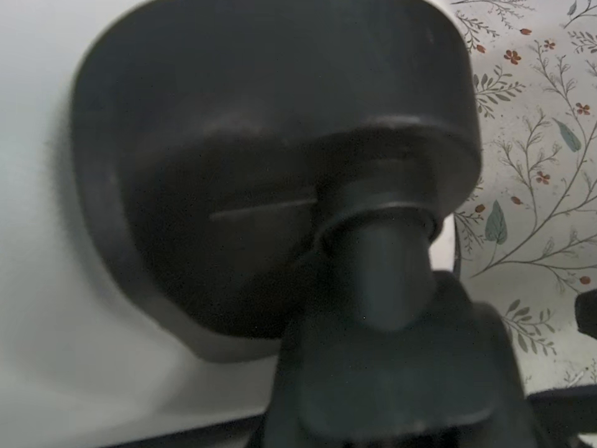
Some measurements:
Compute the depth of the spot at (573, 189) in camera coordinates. 29.5 cm
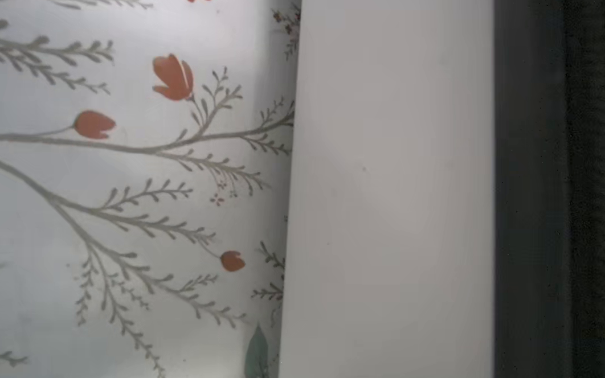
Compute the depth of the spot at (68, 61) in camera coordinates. 12.1 cm
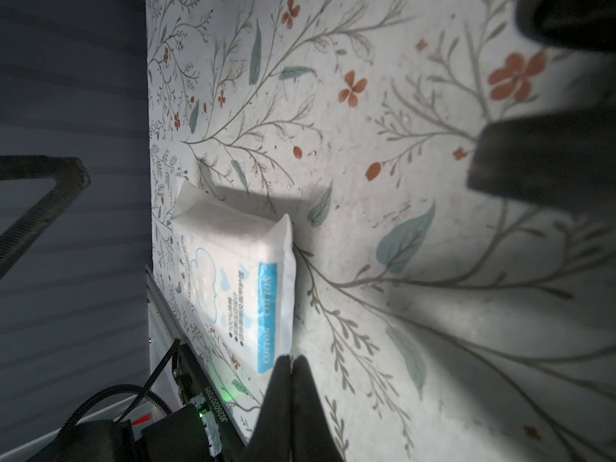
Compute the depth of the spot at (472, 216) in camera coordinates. 8.8 cm
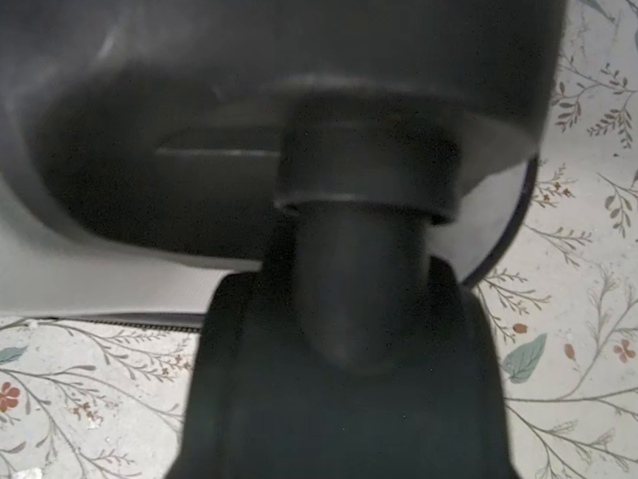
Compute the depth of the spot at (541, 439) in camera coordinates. 30.2 cm
